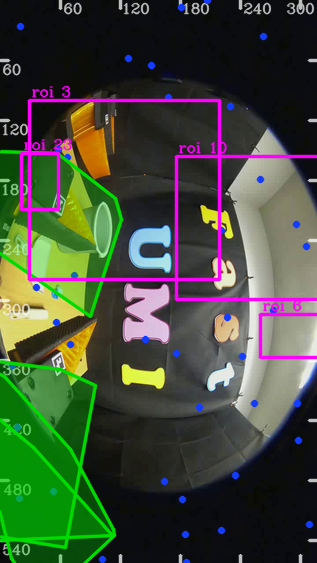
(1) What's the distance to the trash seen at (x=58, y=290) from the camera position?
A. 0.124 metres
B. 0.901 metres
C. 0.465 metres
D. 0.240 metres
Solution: C.
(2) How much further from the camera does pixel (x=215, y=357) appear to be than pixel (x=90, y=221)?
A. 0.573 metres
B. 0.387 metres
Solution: B.
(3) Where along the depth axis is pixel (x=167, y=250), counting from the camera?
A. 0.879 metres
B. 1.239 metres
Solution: A.
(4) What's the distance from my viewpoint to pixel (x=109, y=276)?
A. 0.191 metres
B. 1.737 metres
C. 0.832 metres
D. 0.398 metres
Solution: C.
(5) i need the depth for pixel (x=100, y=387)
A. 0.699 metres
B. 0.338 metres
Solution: A.
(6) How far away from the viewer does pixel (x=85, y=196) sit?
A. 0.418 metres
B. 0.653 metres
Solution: B.
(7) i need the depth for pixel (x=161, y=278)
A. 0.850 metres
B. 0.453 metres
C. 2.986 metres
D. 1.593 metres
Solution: A.
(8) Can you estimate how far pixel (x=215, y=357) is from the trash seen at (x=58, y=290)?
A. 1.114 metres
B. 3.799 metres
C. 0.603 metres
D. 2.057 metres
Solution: A.
